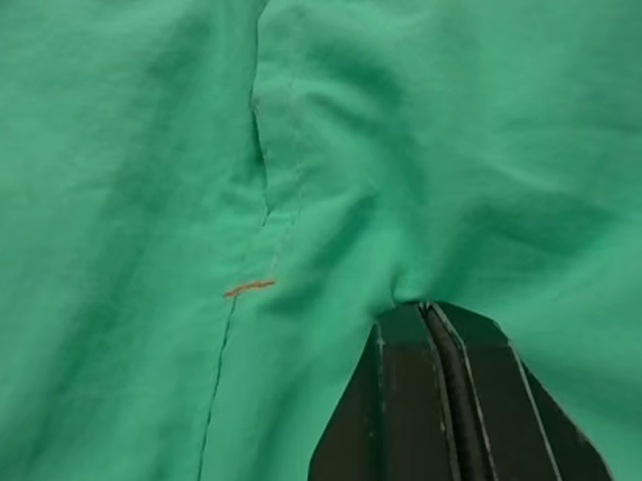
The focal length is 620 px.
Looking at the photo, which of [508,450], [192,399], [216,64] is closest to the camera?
[508,450]

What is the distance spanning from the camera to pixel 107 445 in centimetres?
8.7

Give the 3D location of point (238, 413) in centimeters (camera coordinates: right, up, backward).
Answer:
(-1.2, -2.4, -8.7)

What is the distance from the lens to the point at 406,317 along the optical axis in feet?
0.263

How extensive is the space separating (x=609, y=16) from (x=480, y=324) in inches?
2.51

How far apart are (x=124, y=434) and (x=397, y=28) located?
0.272 ft

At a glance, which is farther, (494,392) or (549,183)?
(549,183)

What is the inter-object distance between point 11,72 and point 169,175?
0.045 meters

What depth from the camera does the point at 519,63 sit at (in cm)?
10.6

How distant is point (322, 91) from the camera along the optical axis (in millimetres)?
110

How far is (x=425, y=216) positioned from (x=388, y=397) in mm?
40

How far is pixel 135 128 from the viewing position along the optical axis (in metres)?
0.114

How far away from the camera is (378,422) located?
0.208 feet

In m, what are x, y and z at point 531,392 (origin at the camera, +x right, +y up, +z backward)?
(0.024, -0.017, -0.067)

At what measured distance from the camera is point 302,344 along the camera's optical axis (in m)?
0.092

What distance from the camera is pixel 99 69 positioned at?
123 millimetres

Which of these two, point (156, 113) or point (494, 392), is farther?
point (156, 113)

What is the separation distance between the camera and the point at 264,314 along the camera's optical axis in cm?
9.4

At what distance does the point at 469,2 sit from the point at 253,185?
53mm

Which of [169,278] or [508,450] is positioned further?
[169,278]

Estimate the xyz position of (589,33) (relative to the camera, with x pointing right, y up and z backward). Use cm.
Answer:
(4.6, 3.6, -10.4)

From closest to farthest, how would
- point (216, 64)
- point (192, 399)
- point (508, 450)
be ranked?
point (508, 450) → point (192, 399) → point (216, 64)
